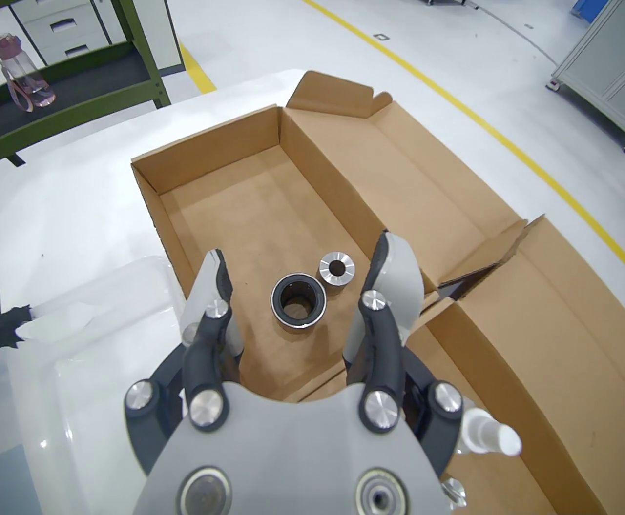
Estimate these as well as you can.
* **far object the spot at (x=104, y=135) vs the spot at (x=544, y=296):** The spot at (x=104, y=135).
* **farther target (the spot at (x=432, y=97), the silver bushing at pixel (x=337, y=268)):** The spot at (x=432, y=97).
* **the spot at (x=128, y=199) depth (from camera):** 33.7 cm.
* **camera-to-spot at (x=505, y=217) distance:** 34.7 cm.
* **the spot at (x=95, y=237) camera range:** 31.1 cm.
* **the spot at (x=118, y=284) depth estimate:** 20.6 cm.
